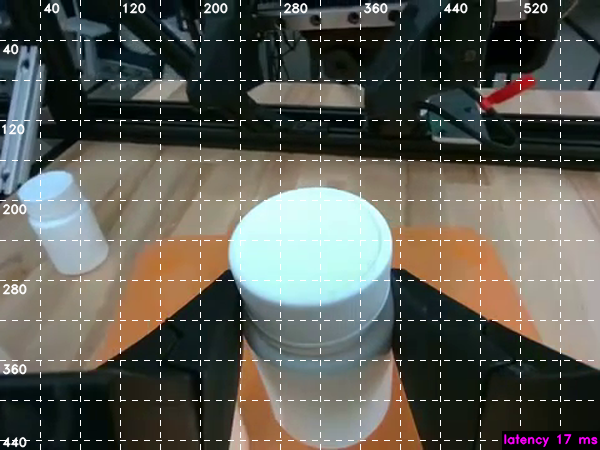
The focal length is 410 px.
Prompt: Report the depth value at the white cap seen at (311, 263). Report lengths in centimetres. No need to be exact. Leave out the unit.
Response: 10

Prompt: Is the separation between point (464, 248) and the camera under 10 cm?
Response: nope

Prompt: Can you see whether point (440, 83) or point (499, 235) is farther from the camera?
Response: point (499, 235)

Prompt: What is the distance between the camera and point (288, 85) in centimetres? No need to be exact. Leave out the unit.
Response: 56

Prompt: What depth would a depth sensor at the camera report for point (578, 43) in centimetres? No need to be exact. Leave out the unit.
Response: 293

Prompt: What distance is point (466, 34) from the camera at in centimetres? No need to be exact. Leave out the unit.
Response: 17

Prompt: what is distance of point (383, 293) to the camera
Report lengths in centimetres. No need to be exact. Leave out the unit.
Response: 10

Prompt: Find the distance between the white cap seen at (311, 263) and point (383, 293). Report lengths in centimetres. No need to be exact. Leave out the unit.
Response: 2

